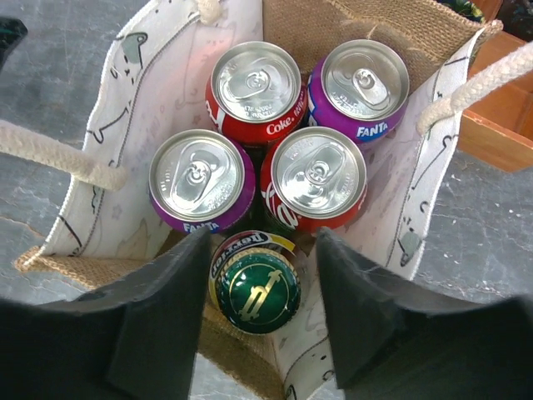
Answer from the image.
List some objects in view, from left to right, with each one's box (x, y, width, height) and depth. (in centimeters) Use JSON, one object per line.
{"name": "burlap tote bag", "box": [0, 0, 532, 399], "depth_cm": 17.5}
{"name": "purple soda can", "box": [149, 129, 107, 104], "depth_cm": 18.0}
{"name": "red soda can", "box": [206, 42, 101, 107], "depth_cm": 19.2}
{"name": "red soda can", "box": [260, 127, 107, 107], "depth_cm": 18.2}
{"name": "purple soda can", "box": [307, 39, 103, 109], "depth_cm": 19.4}
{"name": "orange wooden box", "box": [459, 0, 74, 172], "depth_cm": 26.2}

